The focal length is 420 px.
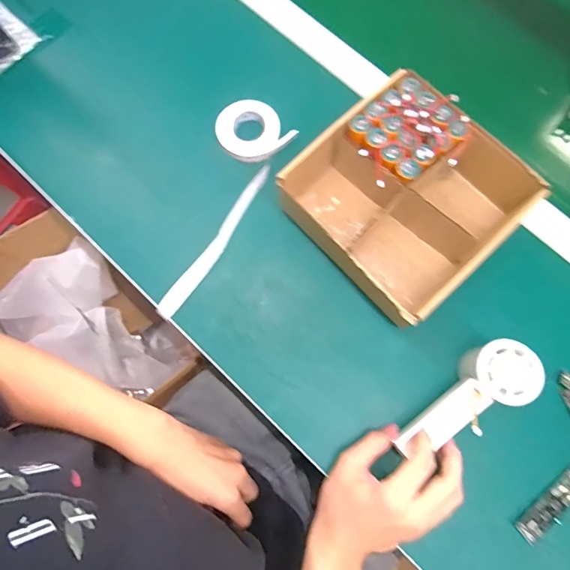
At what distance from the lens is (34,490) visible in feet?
0.864

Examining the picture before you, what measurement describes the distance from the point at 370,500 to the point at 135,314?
0.815m

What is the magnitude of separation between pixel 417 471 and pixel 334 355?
137 mm

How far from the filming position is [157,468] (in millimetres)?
409

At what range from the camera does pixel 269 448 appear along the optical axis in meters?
0.609

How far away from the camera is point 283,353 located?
0.455 m

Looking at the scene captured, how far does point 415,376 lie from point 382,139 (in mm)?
252

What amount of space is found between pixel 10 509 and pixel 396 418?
333mm

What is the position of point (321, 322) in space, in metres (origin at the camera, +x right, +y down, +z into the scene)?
(0.040, 0.042, 0.469)

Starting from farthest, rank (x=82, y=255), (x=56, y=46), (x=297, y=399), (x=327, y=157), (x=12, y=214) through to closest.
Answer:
(x=12, y=214) > (x=82, y=255) > (x=56, y=46) > (x=327, y=157) > (x=297, y=399)

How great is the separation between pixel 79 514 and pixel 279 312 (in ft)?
0.852

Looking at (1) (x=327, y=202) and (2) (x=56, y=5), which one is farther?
(2) (x=56, y=5)

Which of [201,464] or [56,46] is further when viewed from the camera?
[56,46]

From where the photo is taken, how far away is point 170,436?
423mm

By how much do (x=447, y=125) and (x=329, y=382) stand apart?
287mm

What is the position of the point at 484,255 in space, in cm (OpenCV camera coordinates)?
(18.6, -2.8, 39.5)

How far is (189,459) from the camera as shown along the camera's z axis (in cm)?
41.9

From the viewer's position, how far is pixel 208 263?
0.471 meters

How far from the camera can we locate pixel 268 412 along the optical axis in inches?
17.21

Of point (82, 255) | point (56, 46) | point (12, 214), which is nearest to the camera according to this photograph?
point (56, 46)

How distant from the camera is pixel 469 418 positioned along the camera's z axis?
0.393 metres

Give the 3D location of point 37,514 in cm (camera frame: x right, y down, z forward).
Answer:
(-14.4, 13.4, 24.7)

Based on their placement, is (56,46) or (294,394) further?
(56,46)
